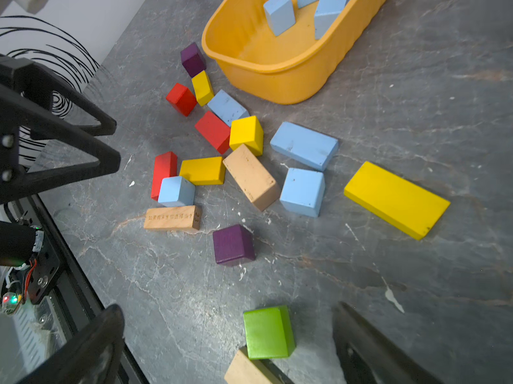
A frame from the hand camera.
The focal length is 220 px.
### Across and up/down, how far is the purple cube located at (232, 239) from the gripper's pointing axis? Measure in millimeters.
Right: 4mm / down: 36mm

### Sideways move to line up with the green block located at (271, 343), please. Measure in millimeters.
Right: 31mm

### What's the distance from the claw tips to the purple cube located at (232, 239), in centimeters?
10.0cm

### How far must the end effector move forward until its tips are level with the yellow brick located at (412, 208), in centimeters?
7.4cm

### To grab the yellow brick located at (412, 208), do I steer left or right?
Right

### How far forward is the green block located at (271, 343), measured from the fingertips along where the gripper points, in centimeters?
3.0cm

